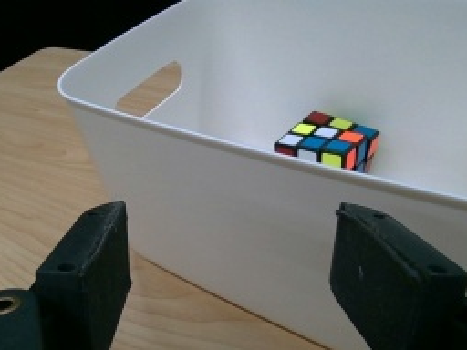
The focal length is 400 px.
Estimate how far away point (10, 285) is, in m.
0.323
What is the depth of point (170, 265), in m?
0.286
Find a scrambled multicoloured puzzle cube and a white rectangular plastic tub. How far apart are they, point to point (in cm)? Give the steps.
Scrambled multicoloured puzzle cube: at (325, 141), depth ≈ 28.8 cm
White rectangular plastic tub: at (455, 73), depth ≈ 25.4 cm
Offset across the image ≈ 8.2 cm
Depth offset = 28.8 - 25.4 = 3.4 cm
Distance = sqrt(offset across the image^2 + depth offset^2) = sqrt(8.2^2 + 3.4^2) = 8.9 cm
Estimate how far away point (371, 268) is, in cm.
8.5
